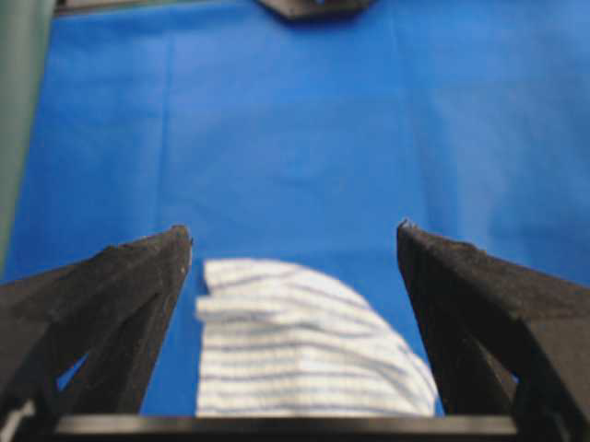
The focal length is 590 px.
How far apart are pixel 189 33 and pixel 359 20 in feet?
0.688

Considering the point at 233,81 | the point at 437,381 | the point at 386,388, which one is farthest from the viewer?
the point at 233,81

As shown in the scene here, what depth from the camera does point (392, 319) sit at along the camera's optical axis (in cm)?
52.3

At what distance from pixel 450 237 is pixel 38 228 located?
1.370ft

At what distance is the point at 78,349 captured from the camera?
10.0 centimetres

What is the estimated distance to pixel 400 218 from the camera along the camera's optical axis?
0.573m

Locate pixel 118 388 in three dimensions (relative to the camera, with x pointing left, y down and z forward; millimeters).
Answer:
(36, 37, 126)

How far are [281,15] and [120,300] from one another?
25.71 inches

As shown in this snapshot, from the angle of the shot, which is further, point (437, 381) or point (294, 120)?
point (294, 120)

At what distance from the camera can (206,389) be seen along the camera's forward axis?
1.661 ft

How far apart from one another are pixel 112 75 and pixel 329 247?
1.151 ft

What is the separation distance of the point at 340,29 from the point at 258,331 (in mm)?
387

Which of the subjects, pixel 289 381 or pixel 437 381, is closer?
pixel 437 381

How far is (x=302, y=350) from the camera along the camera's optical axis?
50.8cm

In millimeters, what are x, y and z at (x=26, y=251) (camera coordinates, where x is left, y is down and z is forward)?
(264, 36, 597)

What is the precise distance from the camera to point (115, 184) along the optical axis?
62.8 cm

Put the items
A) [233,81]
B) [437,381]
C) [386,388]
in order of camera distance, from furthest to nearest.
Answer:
1. [233,81]
2. [386,388]
3. [437,381]

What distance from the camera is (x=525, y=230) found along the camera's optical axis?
0.556 m

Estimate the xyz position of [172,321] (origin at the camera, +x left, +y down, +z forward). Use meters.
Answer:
(0.103, 0.097, 0.541)

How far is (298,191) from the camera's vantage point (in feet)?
1.966

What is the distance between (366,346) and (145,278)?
15.77 inches

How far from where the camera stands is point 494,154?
60.0 centimetres
